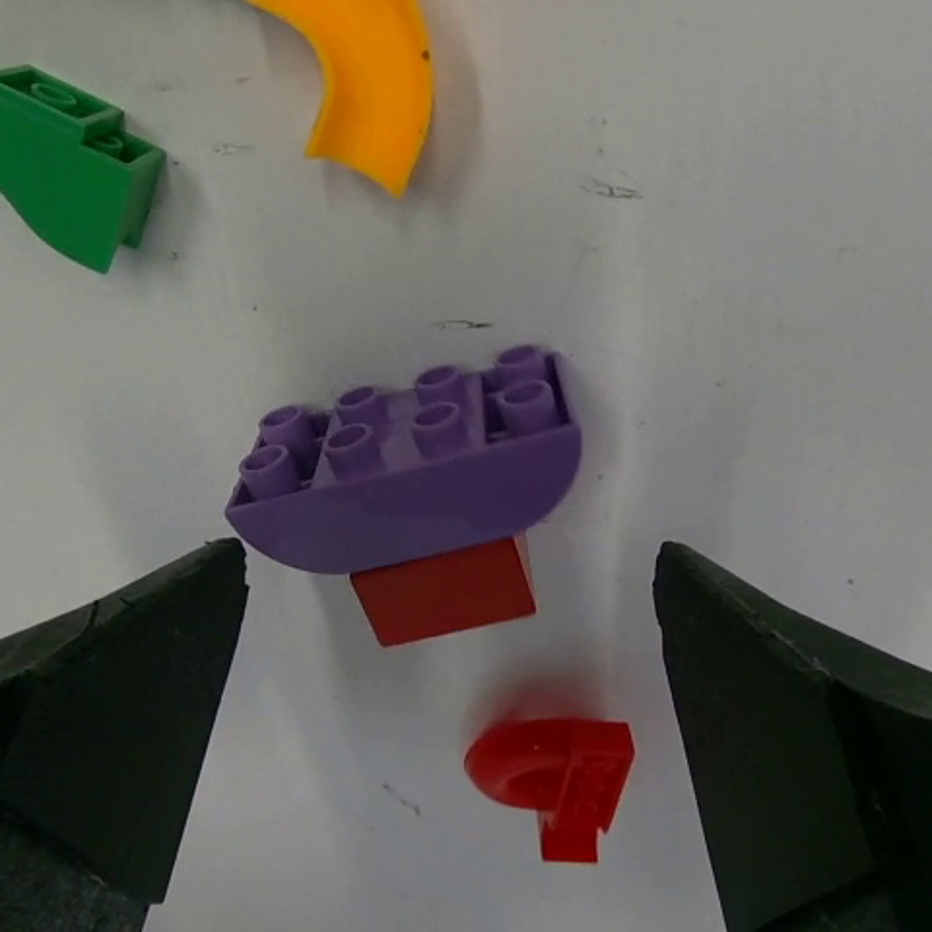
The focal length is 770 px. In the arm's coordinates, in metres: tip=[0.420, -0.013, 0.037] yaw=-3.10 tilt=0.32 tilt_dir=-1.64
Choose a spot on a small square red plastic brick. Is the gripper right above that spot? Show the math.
Small square red plastic brick: at (472, 587)
Going straight down, the gripper lands at: (446, 556)
Offset right in the image ≈ 0.005 m
Offset up in the image ≈ 0.000 m
Image right, in the arm's axes = (cos(yaw), sin(yaw)) = (cos(-3.10), sin(-3.10)) = (-0.999, -0.042)
Image up, in the arm's axes = (-sin(yaw), cos(yaw)) = (0.042, -0.999)
Move = offset right × image right + offset up × image up = 0.005 × (-0.999, -0.042) + 0.000 × (0.042, -0.999) = (-0.005, 0.000) m
Goal = tip + move = (0.420, -0.013) + (-0.005, 0.000) = (0.415, -0.013) m
Distance to move = √((-0.005)² + 0.000²) = 0.005 m
Lined up (within 0.02 m)? 0.005 < 0.02, so yes
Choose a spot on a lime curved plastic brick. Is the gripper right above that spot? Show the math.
Lime curved plastic brick: at (45, 140)
Going straight down, the gripper lands at: (446, 556)
Offset right in the image ≈ -0.059 m
Offset up in the image ≈ 0.076 m
Image right, in the arm's axes = (cos(yaw), sin(yaw)) = (cos(-3.10), sin(-3.10)) = (-0.999, -0.042)
Image up, in the arm's axes = (-sin(yaw), cos(yaw)) = (0.042, -0.999)
Move = offset right × image right + offset up × image up = -0.059 × (-0.999, -0.042) + 0.076 × (0.042, -0.999) = (0.062, -0.073) m
Goal = tip + move = (0.420, -0.013) + (0.062, -0.073) = (0.482, -0.086) m
Distance to move = √(0.062² + (-0.073)²) = 0.096 m
Lined up (within 0.02 m)? 0.096 ≥ 0.02, so no
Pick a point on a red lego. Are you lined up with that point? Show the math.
Red lego: at (564, 767)
Going straight down, the gripper lands at: (446, 556)
Offset right in the image ≈ 0.028 m
Offset up in the image ≈ -0.072 m
Image right, in the arm's axes = (cos(yaw), sin(yaw)) = (cos(-3.10), sin(-3.10)) = (-0.999, -0.042)
Image up, in the arm's axes = (-sin(yaw), cos(yaw)) = (0.042, -0.999)
Move = offset right × image right + offset up × image up = 0.028 × (-0.999, -0.042) + (-0.072) × (0.042, -0.999) = (-0.031, 0.071) m
Goal = tip + move = (0.420, -0.013) + (-0.031, 0.071) = (0.389, 0.058) m
Distance to move = √((-0.031)² + 0.071²) = 0.077 m
Lined up (within 0.02 m)? 0.077 ≥ 0.02, so no
